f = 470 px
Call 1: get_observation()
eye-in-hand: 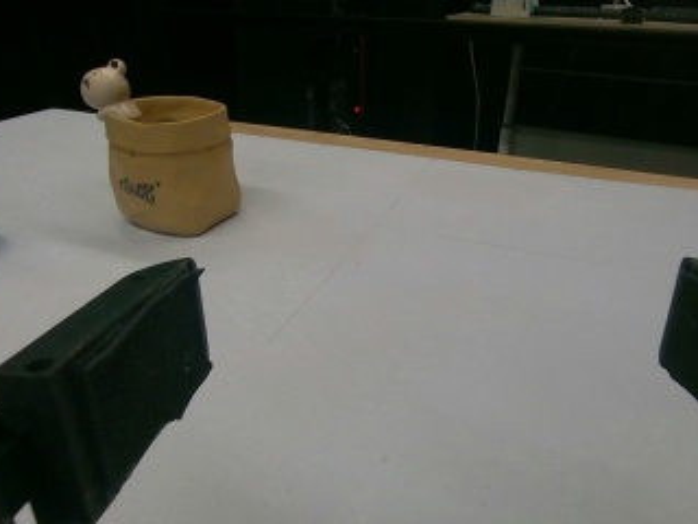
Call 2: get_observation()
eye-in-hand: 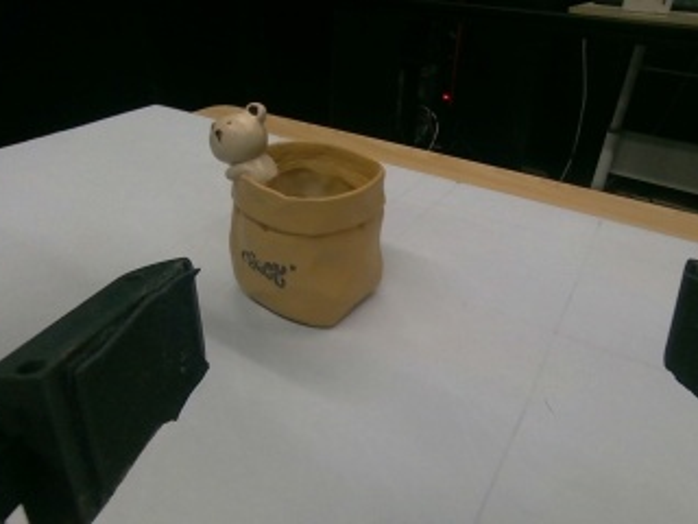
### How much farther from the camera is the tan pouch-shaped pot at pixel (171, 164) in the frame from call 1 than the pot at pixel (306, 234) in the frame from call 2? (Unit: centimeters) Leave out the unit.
7.2

